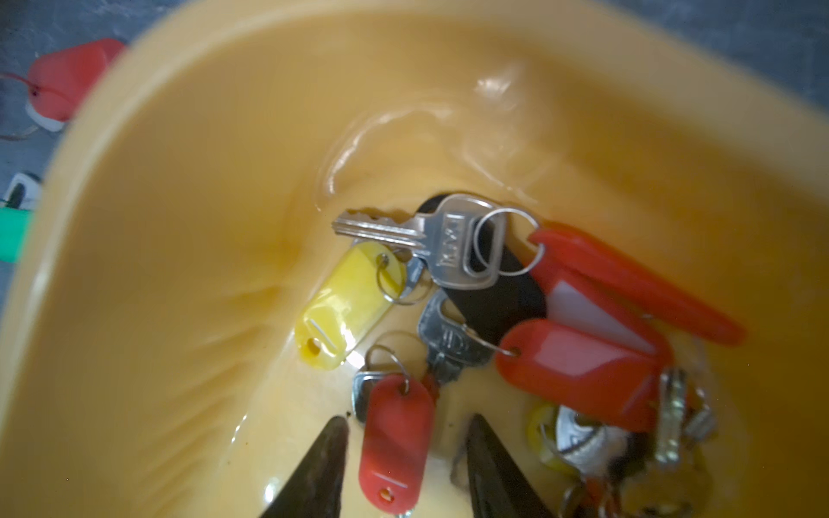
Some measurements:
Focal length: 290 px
**Determine whether the keys near (448, 251) is within 0.04 m of the end-effector fingertips.
(A) No
(B) Yes**
A

**What's the planar correction from the current tool axis to the red-tagged key near (397, 448)? (in m)**
left 0.003 m, down 0.003 m

